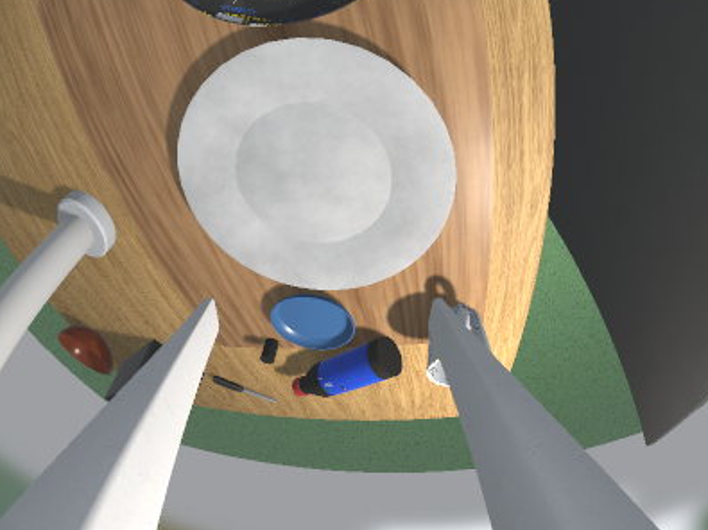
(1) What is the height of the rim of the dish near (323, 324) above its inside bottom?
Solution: 1 cm
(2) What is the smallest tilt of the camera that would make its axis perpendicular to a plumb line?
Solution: 47 deg
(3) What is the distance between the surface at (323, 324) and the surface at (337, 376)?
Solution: 7 cm
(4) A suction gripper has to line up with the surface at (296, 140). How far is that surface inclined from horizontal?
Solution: 0 deg
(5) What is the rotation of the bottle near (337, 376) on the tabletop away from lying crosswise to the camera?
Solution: 42 deg
